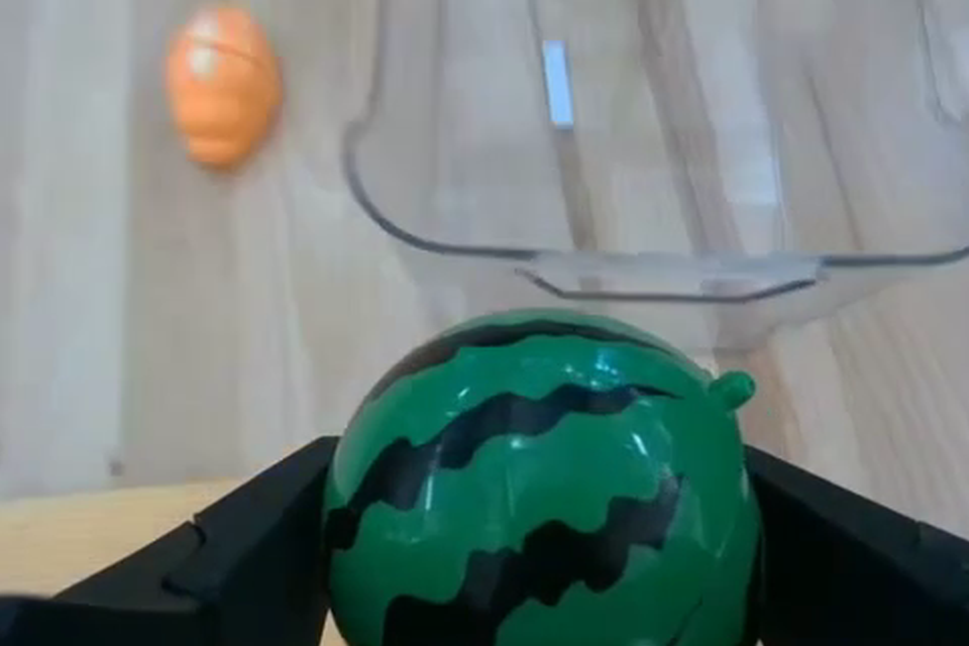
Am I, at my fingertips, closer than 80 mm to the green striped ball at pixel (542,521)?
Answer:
yes
